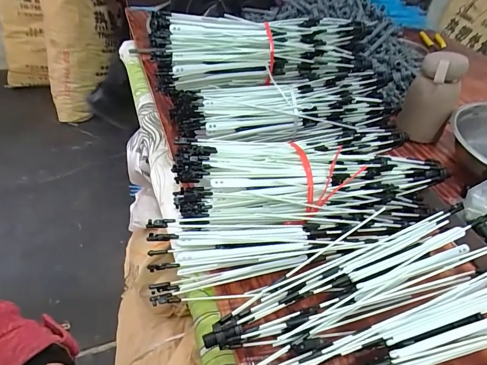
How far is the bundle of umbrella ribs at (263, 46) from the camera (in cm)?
53.3
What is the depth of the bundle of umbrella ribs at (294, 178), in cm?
45.4
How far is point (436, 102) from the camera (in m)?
0.580
